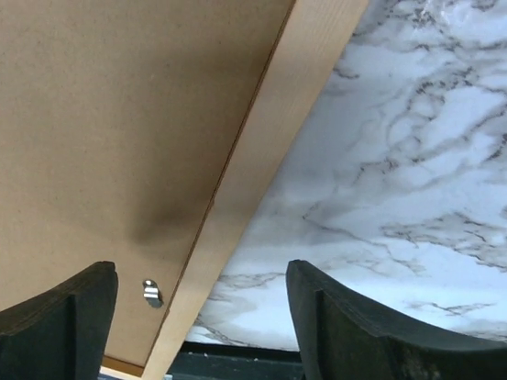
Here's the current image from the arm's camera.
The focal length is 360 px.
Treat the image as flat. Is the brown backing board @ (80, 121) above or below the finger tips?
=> Above
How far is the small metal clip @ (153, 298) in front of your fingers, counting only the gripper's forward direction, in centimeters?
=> About 1.7 centimeters
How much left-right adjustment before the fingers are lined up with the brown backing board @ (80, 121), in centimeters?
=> Left by 4.3 centimeters
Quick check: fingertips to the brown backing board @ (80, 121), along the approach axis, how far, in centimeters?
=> About 3.1 centimeters
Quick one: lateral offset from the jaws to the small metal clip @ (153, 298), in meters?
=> Left by 0.029 meters
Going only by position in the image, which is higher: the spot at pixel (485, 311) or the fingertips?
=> The fingertips
